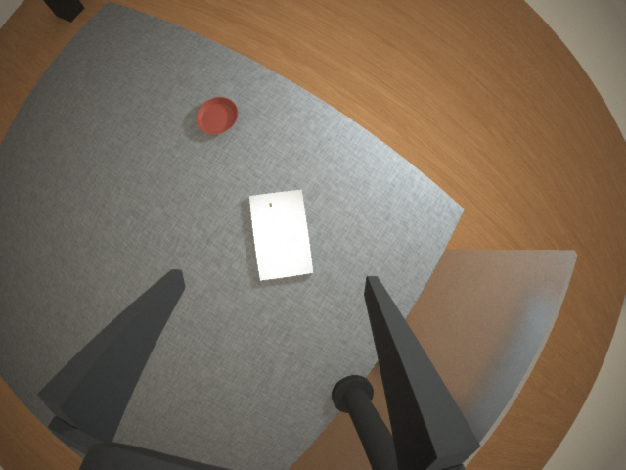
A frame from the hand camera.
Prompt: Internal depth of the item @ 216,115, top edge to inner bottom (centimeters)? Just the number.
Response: 1

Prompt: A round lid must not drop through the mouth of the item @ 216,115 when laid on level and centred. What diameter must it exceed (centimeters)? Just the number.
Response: 8

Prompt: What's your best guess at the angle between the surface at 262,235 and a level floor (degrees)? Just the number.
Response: 0

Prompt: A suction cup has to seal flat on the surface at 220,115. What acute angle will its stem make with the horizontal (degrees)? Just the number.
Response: 90

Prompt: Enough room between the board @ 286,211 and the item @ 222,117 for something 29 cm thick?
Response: No

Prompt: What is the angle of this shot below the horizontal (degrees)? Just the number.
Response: 82

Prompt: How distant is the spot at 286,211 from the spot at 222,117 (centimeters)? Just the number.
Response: 24

